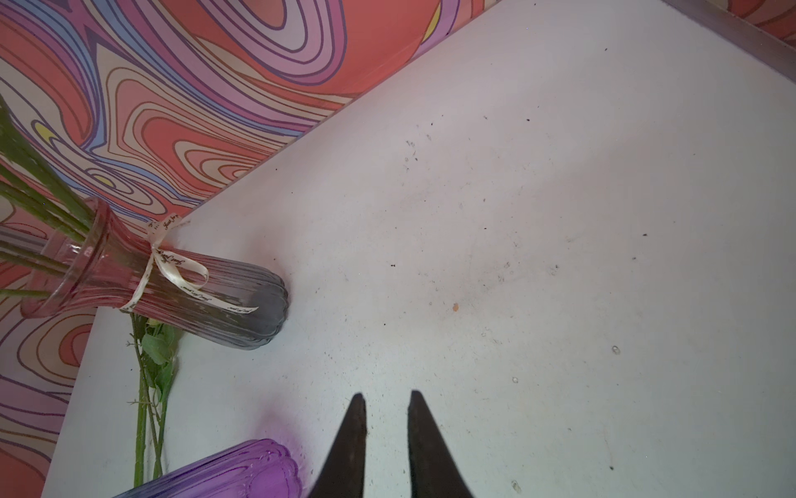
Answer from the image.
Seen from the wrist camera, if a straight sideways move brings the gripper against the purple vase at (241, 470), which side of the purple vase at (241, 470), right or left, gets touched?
right
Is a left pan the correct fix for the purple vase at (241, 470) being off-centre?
yes
